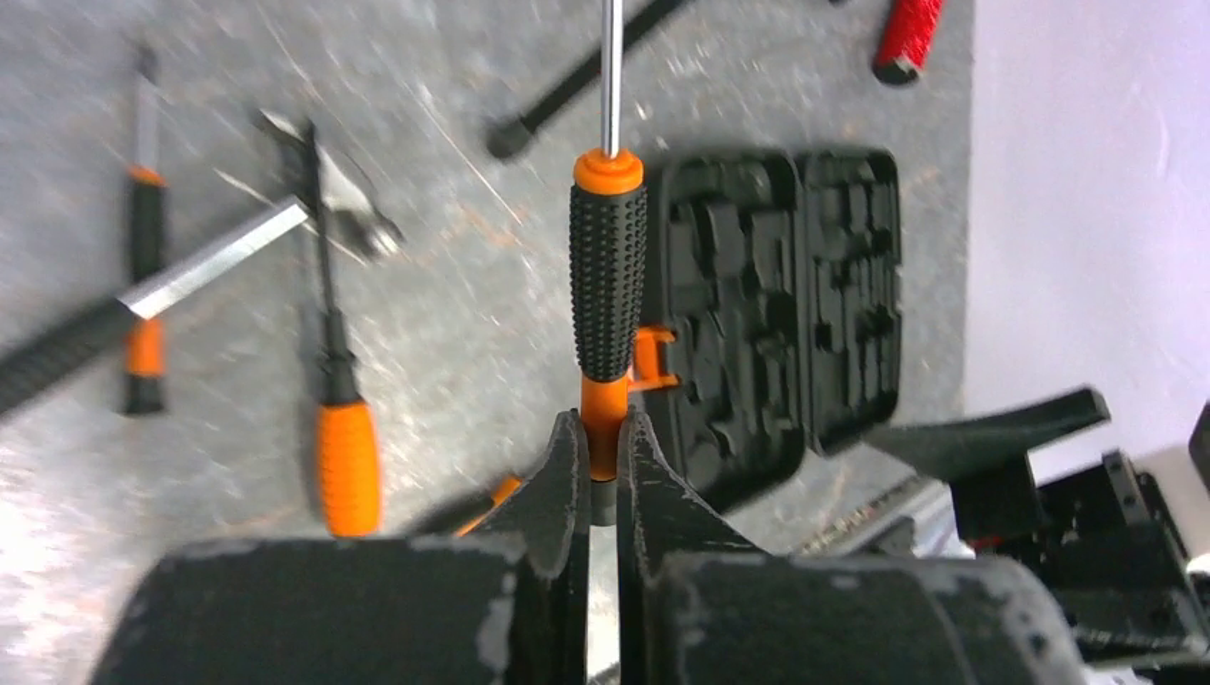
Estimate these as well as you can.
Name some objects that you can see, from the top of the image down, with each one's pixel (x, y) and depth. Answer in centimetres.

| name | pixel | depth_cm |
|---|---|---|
| black metal rod | [505, 140] | 31.9 |
| black plastic case | [771, 333] | 47.9 |

